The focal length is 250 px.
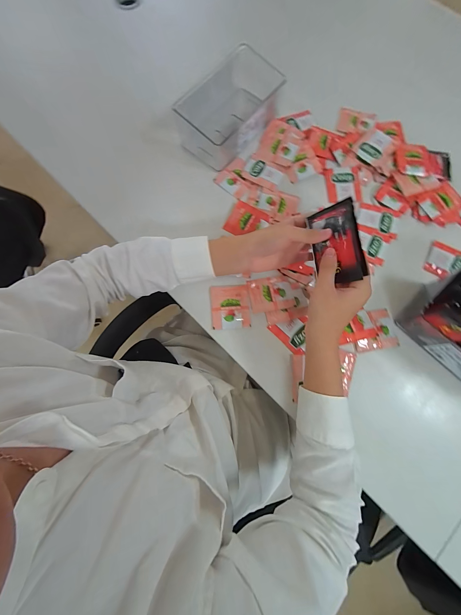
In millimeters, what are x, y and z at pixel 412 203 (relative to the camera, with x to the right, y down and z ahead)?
(347, -199, 471)

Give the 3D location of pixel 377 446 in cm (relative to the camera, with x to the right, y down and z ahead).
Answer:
(23.1, 21.8, 38.5)

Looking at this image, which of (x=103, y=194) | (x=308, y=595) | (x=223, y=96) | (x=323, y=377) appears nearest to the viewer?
(x=308, y=595)

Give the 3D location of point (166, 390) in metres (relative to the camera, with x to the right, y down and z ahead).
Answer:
(-0.101, 0.130, 0.386)

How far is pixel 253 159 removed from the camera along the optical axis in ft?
1.627

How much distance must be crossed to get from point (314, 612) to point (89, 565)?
0.185m

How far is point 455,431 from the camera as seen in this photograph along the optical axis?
15.12 inches

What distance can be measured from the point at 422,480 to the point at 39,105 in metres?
1.592

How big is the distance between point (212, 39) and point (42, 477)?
3.856 ft

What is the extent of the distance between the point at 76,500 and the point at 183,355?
0.328 metres

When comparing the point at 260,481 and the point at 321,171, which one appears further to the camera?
the point at 321,171

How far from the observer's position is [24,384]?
232 mm

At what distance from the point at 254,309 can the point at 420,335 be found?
268mm

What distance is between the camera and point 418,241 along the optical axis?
1.500 ft

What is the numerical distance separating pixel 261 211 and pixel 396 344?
0.333m

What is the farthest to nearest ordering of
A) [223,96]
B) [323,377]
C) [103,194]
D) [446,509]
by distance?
[103,194] > [223,96] > [446,509] > [323,377]

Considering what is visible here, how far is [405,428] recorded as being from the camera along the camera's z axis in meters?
0.392

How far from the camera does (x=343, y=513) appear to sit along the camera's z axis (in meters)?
0.290

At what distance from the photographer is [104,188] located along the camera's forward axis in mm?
1264

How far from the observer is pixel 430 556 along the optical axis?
34.6 cm

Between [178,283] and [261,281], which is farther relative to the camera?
[261,281]

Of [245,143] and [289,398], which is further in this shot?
[245,143]

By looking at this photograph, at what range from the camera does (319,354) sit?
0.320m
